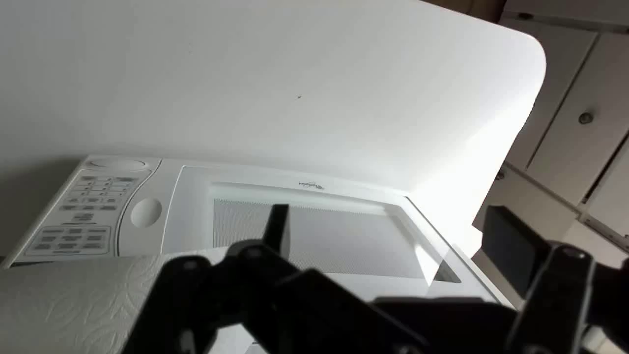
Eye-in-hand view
Q: need distance pixel 353,204 to the patterned napkin at pixel 73,305
Answer in millimeters. Tell me briefly.
A: About 403 mm apart.
Q: What distance is pixel 353,204 from the camera at, in millimeters? Answer in a sentence.
A: The depth is 578 mm.
Q: What is the depth value of pixel 541,198, in millimeters? Answer in a sentence.
A: It's roughly 1020 mm from the lens.
Q: Is the patterned napkin at pixel 73,305 more than 170 mm from where the picture was taken?
A: yes
Q: What's the camera's distance to pixel 31,53, in millimeters? Answer in a sentence.
A: I'd say 429 mm.
